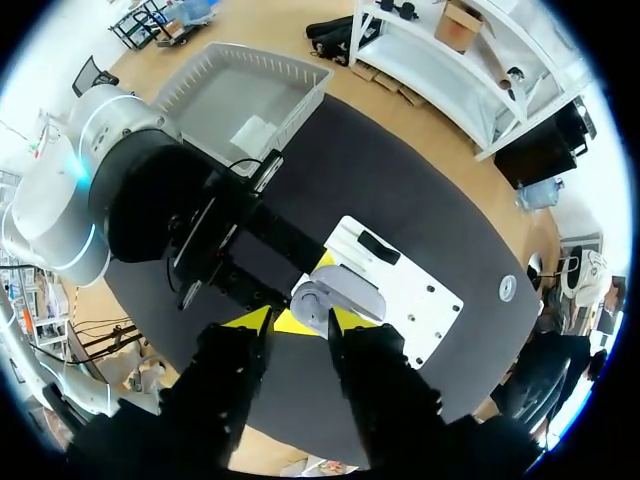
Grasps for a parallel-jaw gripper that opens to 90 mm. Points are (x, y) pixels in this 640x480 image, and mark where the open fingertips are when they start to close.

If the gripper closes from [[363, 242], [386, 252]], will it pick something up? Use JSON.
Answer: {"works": false, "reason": "too_narrow"}

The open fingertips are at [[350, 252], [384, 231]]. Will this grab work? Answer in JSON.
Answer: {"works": true}

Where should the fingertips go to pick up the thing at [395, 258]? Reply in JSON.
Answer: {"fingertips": [[367, 259], [382, 236]]}

